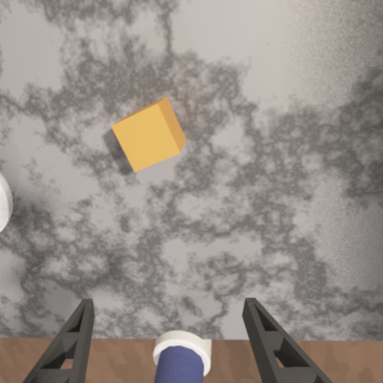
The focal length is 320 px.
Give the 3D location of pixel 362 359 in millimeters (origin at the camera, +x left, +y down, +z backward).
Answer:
(-758, 761, -1573)

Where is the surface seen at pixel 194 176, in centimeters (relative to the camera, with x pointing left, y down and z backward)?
(-0.1, -1.9, -39.6)

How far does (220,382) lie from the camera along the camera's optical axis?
1743 millimetres

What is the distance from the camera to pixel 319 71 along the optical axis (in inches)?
13.41

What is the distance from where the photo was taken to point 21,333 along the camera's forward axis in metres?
0.548

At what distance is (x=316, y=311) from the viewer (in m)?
0.460

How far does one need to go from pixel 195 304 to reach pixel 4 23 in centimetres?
44.4

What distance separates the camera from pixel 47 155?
0.403 meters

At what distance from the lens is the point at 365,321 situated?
45.8 cm

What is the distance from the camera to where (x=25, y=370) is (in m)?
1.919

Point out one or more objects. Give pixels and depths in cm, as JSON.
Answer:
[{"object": "block", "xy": [150, 134], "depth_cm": 32.4}]

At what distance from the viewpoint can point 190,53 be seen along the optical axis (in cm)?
34.2
